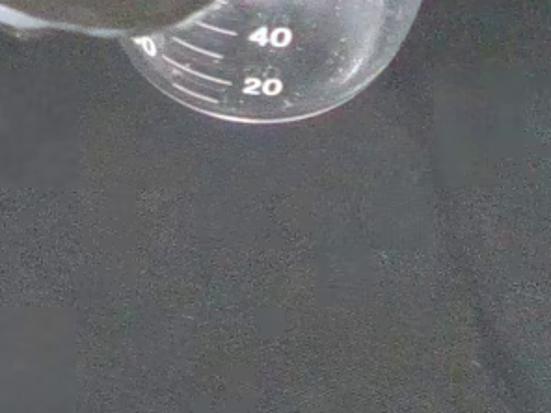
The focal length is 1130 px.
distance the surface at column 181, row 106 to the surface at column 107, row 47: 0.028 m
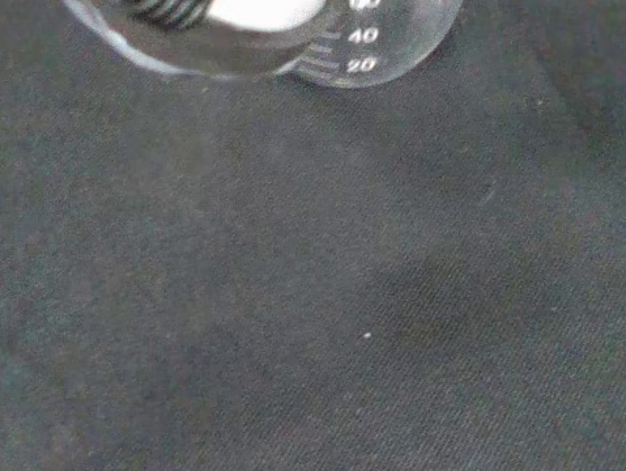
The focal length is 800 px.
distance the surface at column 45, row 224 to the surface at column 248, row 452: 0.062 m
